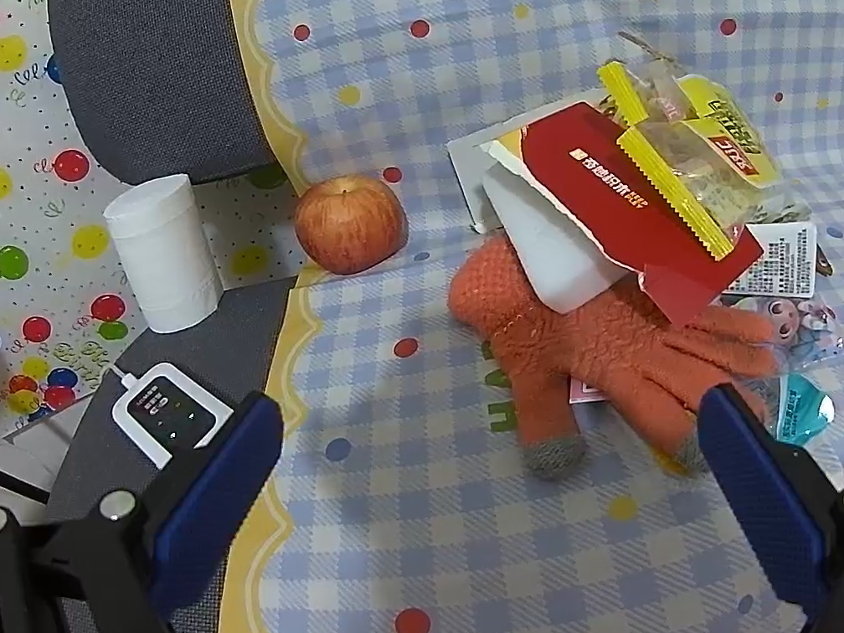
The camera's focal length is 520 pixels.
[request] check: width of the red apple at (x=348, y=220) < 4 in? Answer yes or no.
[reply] Yes
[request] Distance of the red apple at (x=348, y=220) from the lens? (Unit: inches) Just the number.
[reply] 14.0
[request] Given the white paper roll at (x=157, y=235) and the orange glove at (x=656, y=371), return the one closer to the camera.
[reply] orange glove
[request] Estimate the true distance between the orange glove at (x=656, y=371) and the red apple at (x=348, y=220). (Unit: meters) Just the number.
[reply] 0.232
